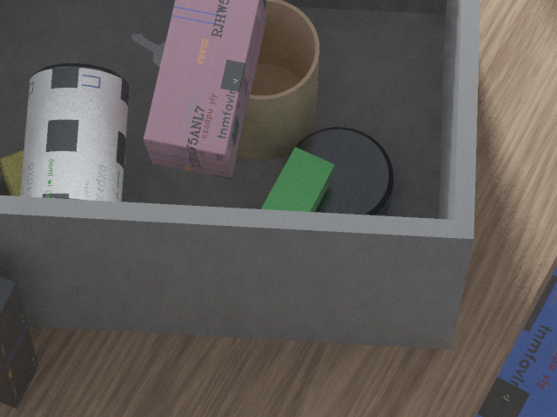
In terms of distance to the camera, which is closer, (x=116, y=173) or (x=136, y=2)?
(x=116, y=173)

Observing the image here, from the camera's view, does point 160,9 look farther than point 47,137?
Yes

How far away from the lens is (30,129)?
1.810 meters

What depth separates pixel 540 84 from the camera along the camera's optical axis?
1.977m

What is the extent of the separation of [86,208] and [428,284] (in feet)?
0.838

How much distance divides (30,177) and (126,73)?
20.9 centimetres

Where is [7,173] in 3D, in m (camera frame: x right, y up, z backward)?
(-0.208, 0.027, -1.903)

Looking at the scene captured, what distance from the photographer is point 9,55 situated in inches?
78.03

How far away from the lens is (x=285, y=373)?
1.880 meters

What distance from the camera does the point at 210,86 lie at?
177.3cm

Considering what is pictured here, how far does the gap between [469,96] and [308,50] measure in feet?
0.703

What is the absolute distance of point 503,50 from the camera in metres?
1.989

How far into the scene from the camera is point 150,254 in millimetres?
1744

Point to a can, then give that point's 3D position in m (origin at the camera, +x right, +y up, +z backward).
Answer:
(75,133), at (-0.147, 0.054, -1.791)

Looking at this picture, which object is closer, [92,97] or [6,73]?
[92,97]

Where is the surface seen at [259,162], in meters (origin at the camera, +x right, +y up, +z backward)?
(-0.015, 0.036, -1.946)

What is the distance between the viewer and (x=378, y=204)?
1.894m

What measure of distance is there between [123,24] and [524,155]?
339 mm
